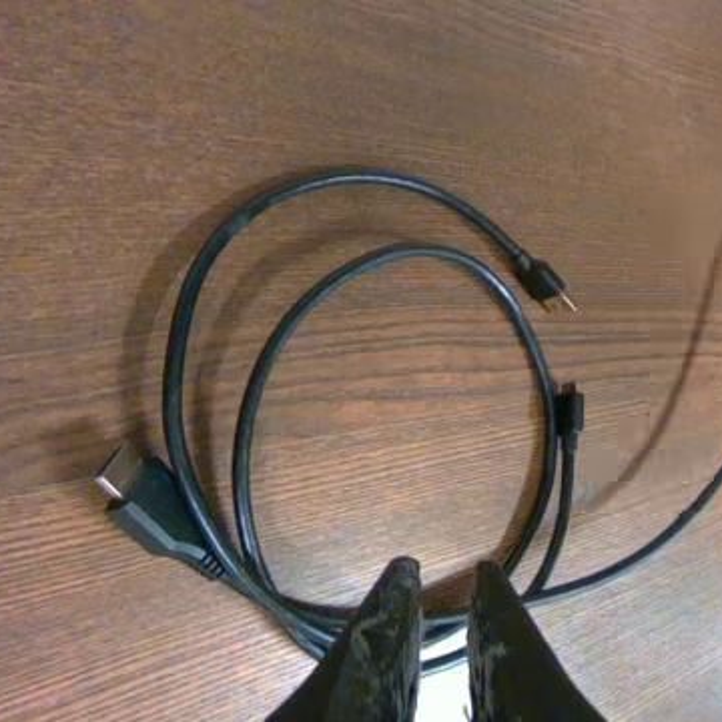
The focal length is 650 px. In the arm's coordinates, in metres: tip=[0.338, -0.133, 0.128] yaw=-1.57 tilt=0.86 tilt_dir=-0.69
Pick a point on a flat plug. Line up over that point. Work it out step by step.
Flat plug: at (137, 492)
Where the gripper would land: (200, 527)
Error right in the image ≈ -0.019 m
Error up in the image ≈ 0.011 m
Image right, in the arm's axes = (cos(yaw), sin(yaw)) = (cos(-1.57), sin(-1.57)) = (0.001, -1.000)
Image up, in the arm's axes = (-sin(yaw), cos(yaw)) = (1.000, 0.001)
Move = error right × image right + error up × image up = -0.019 × (0.001, -1.000) + 0.011 × (1.000, 0.001) = (0.011, 0.019) m
Goal = tip + move = (0.338, -0.133) + (0.011, 0.019) = (0.349, -0.114) m
Distance to move = √(0.011² + 0.019²) = 0.022 m
Lined up before moving (within 0.02 m)? 0.022 ≥ 0.02, so no
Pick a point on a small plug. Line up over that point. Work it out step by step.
Small plug: at (556, 297)
Where the gripper would land: (200, 527)
Error right in the image ≈ 0.164 m
Error up in the image ≈ 0.103 m
Image right, in the arm's axes = (cos(yaw), sin(yaw)) = (cos(-1.57), sin(-1.57)) = (0.001, -1.000)
Image up, in the arm's axes = (-sin(yaw), cos(yaw)) = (1.000, 0.001)
Move = error right × image right + error up × image up = 0.164 × (0.001, -1.000) + 0.103 × (1.000, 0.001) = (0.103, -0.164) m
Goal = tip + move = (0.338, -0.133) + (0.103, -0.164) = (0.441, -0.297) m
Distance to move = √(0.103² + (-0.164)²) = 0.194 m
Lined up before moving (within 0.02 m)? 0.194 ≥ 0.02, so no
